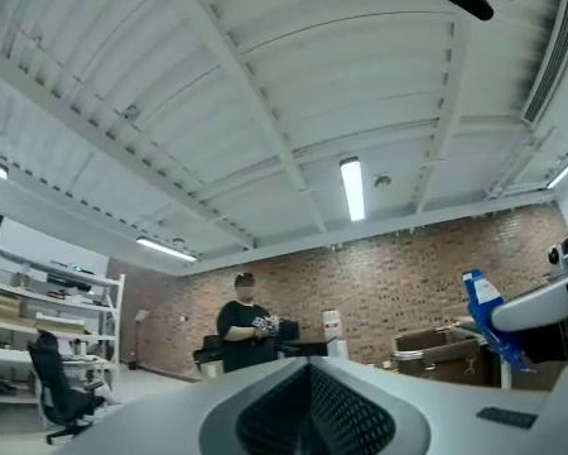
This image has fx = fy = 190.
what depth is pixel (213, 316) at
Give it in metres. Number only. 4.76
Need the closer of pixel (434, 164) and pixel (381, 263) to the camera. pixel (434, 164)
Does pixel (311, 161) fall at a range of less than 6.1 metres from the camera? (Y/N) Y
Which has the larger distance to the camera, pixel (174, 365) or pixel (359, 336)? pixel (174, 365)
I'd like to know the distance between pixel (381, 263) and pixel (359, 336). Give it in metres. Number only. 1.51
